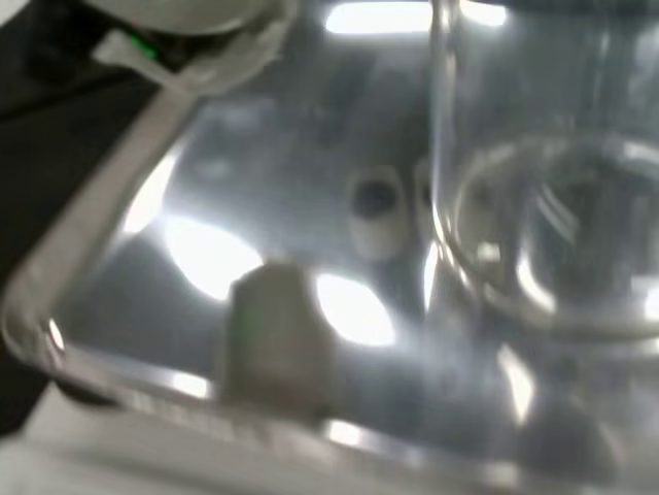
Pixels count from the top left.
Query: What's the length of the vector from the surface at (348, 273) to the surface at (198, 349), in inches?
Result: The distance is about 2.2 inches.
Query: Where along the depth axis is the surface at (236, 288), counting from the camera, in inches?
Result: 8.4 inches from the camera.
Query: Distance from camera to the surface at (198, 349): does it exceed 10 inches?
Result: no
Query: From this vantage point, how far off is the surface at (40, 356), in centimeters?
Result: Roughly 19.9 centimeters.
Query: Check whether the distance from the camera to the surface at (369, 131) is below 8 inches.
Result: no
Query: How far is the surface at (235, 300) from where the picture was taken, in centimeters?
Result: Roughly 20.8 centimeters from the viewpoint.
